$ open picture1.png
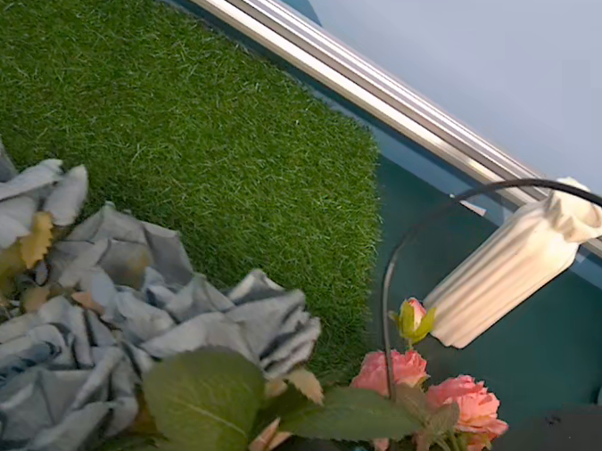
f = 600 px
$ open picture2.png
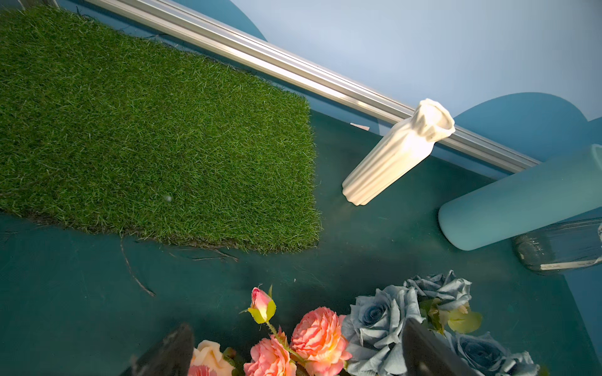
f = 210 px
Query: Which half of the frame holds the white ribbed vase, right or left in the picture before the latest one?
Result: Right.
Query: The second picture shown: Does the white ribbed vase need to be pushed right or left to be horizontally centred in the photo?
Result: Left.
